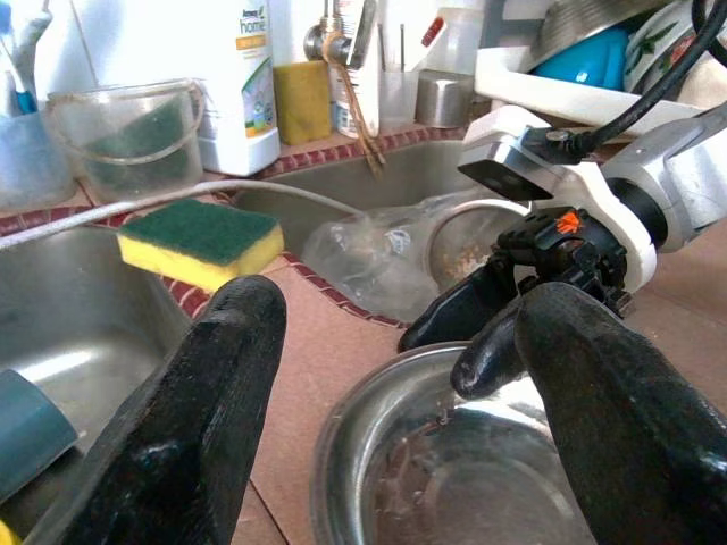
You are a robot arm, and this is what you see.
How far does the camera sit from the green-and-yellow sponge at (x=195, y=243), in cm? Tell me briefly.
Looks like 30.6 centimetres.
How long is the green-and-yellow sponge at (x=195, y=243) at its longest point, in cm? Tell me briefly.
10.5 centimetres or so.
